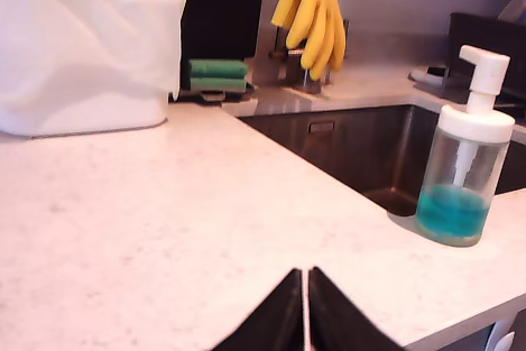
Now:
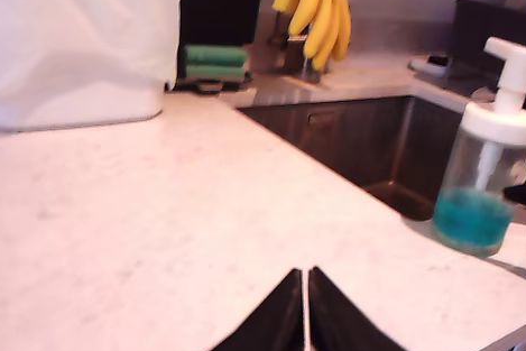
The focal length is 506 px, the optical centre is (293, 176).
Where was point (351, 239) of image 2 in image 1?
[338, 231]
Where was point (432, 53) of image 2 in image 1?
[431, 64]
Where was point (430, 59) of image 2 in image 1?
[429, 70]
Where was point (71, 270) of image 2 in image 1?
[77, 256]
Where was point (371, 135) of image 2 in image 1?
[371, 144]
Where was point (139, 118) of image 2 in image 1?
[145, 126]
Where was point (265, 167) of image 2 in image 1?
[261, 169]
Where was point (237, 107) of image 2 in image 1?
[239, 116]
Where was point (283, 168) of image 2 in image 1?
[278, 170]
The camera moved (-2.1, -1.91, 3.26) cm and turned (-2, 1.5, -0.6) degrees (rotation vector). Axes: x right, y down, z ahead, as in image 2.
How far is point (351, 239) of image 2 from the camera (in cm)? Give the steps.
Same point in image 1: (338, 231)
Lens distortion: small
With the camera's turn undone = (338, 231) rotated by (2, -1.5, 0.6) degrees = (324, 213)
Disparity in x = 324 - 351 = -27 px
Pixels from centre = 324 - 293 = 31 px
Depth = (focal length * move right - pixels from centre * move ahead) / disparity = (506 * (-2.1) - 31 * 3.26) / (-27) = (-1062.6 - 101.06) / (-27) = -1163.66 / (-27) = 43.1 cm
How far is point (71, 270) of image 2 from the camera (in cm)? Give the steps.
Same point in image 1: (77, 256)
Lens distortion: small
With the camera's turn undone = (77, 256) rotated by (2, -1.5, 0.6) degrees = (62, 236)
Disparity in y = 236 - 270 = -34 px
Pixels from centre = 236 - 176 = 60 px
Depth = (focal length * move down - pixels from centre * move ahead) / disparity = (506 * (-1.91) - 60 * 3.26) / (-34) = (-966.46 - 195.6) / (-34) = -1162.06 / (-34) = 34.2 cm
